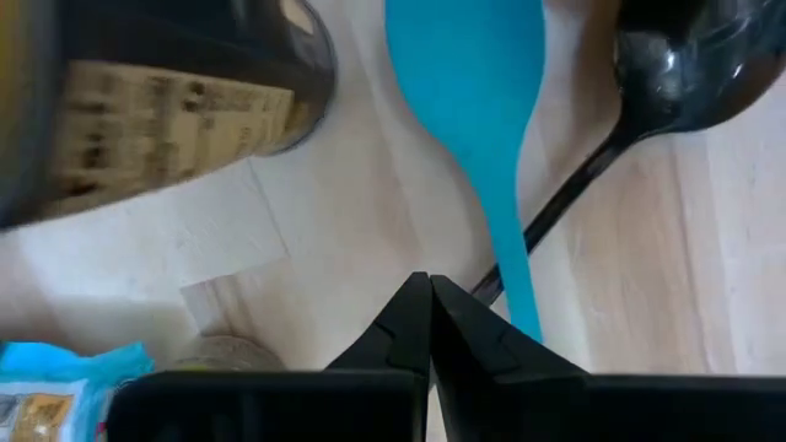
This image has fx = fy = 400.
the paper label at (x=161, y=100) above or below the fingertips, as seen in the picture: Above.
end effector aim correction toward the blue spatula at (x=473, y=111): 0 inches to the right, then 2 inches up.
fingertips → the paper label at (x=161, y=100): 3 inches.
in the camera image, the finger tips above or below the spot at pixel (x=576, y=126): Below.
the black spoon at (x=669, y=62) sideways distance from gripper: 2 inches to the right.
